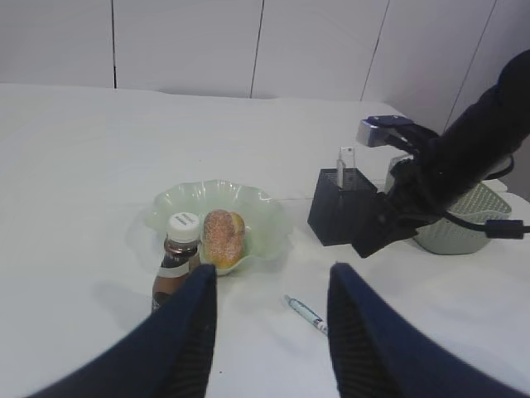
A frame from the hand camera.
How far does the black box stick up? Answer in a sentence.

As it sits, the black box is 10.8 centimetres tall.

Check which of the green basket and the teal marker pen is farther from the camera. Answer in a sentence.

Between the green basket and the teal marker pen, the one lying at greater depth is the green basket.

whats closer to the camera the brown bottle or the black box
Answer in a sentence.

Of the black box and the brown bottle, the one nearer the lens is the brown bottle.

